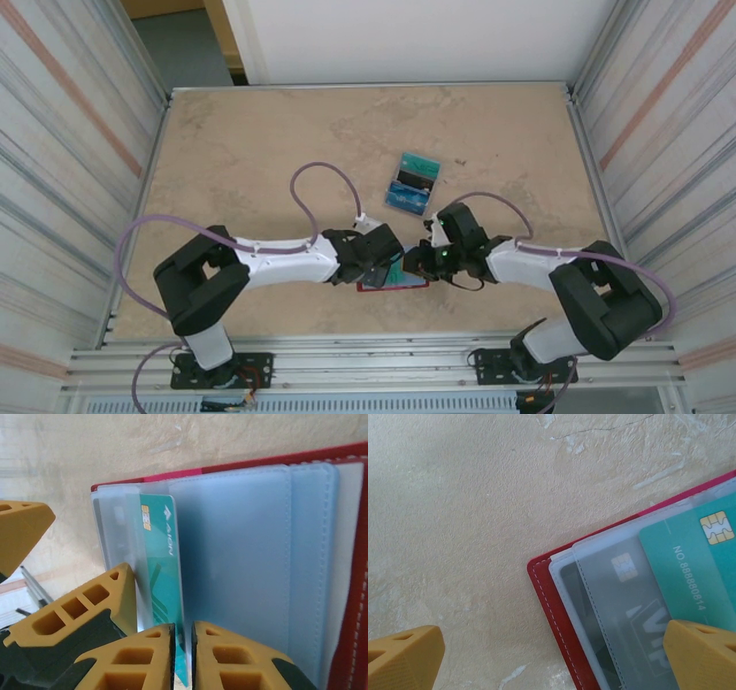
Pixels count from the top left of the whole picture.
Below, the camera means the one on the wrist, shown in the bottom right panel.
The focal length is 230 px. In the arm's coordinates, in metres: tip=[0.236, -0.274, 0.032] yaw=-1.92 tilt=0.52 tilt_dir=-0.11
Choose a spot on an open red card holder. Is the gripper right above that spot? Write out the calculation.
Open red card holder: pixel (543, 603)
Going straight down, the gripper lands at: (555, 622)
Error right in the image ≈ -0.006 m
Error up in the image ≈ 0.008 m
Image right, in the arm's axes = (cos(yaw), sin(yaw)) = (cos(-1.92), sin(-1.92)) = (-0.342, -0.940)
Image up, in the arm's axes = (-sin(yaw), cos(yaw)) = (0.940, -0.342)
Move = error right * image right + error up * image up = -0.006 * (-0.342, -0.940) + 0.008 * (0.940, -0.342) = (0.010, 0.003) m
Goal = tip + move = (0.236, -0.274) + (0.010, 0.003) = (0.246, -0.271) m
Length of the move = sqrt(0.010^2 + 0.003^2) = 0.010 m
Lined up (within 0.02 m)? 0.010 < 0.02, so yes
